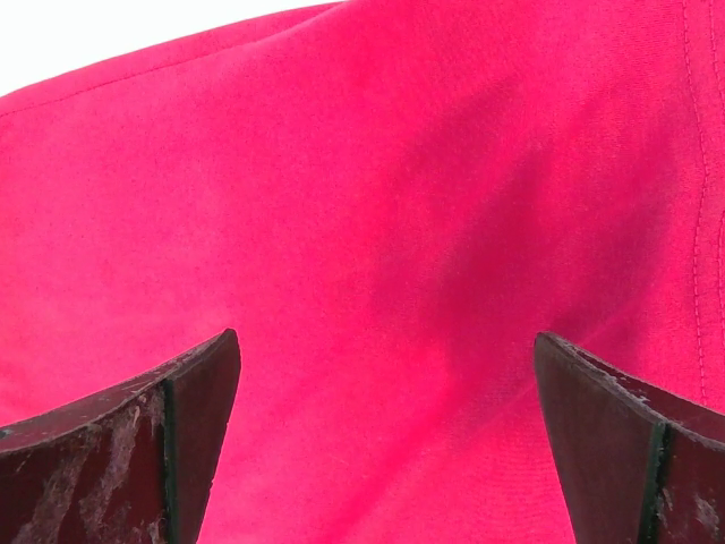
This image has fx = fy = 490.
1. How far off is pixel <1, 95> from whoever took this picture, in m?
about 0.257 meters
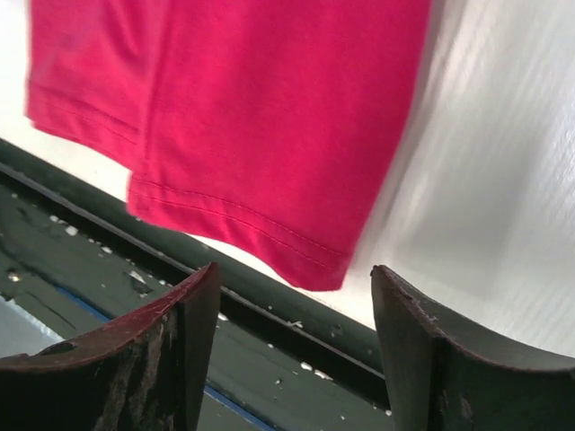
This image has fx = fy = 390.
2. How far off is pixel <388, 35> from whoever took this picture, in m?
about 0.123 meters
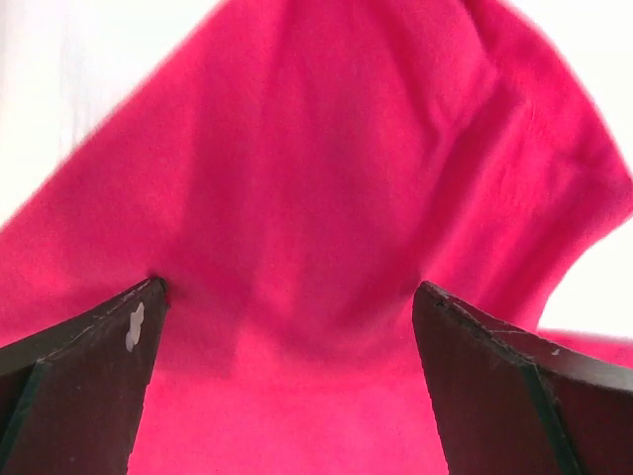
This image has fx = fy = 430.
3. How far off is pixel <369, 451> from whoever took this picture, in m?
about 0.178 meters
